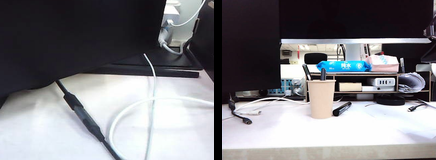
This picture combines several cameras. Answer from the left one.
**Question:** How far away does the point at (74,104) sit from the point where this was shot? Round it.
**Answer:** 33 cm

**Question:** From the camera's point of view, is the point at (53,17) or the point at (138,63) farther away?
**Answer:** the point at (138,63)

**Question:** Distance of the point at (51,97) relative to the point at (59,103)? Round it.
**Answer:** 2 cm

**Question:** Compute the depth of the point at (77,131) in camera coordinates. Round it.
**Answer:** 31 cm

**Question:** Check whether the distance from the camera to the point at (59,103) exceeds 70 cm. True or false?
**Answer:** false

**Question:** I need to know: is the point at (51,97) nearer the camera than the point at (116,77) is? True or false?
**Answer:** true

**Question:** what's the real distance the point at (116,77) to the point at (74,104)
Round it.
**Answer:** 13 cm

